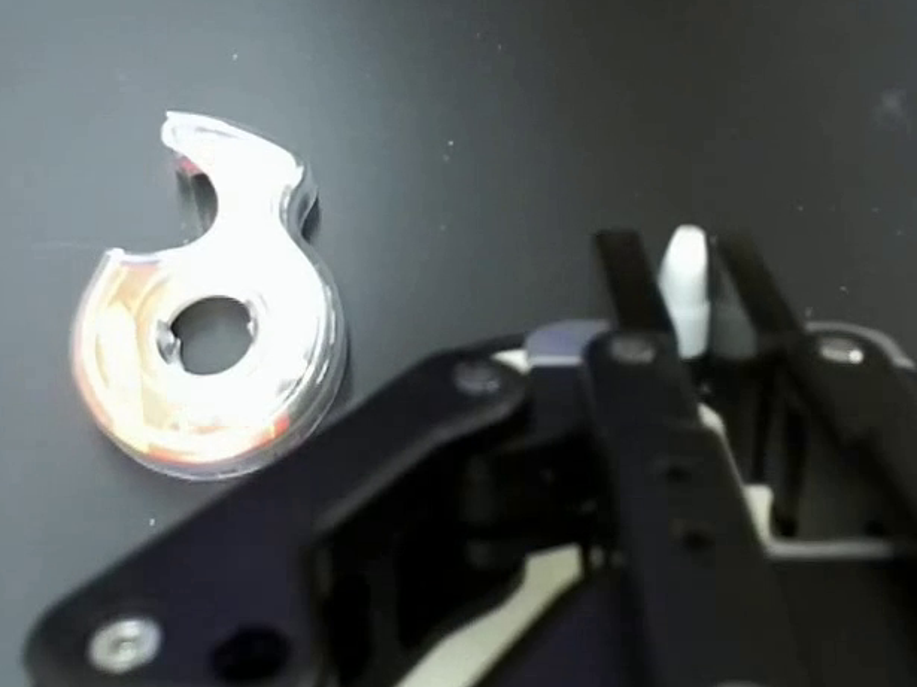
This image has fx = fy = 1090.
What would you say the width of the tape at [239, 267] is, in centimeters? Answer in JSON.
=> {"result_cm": 6.7}
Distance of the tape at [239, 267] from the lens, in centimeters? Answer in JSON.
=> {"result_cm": 27.9}
